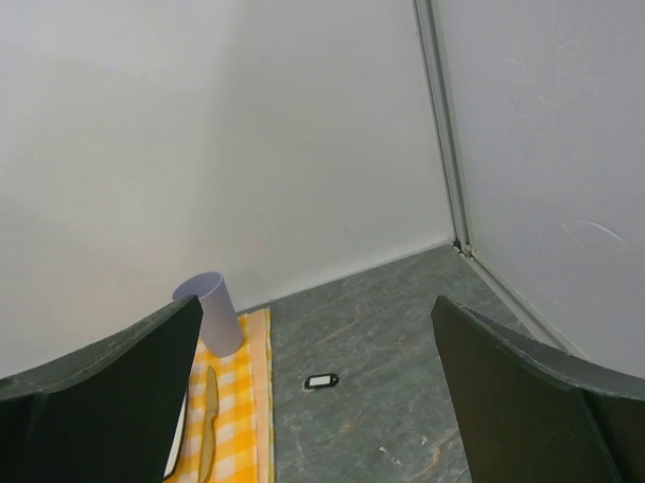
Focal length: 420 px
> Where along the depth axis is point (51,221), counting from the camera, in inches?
roughly 28 inches
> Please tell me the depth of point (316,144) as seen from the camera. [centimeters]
roughly 72 centimeters
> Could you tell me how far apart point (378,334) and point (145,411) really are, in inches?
roughly 22 inches
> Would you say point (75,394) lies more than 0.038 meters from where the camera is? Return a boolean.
true
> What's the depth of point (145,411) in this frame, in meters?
roughly 0.10 meters
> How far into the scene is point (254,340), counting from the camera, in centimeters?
roughly 70 centimeters
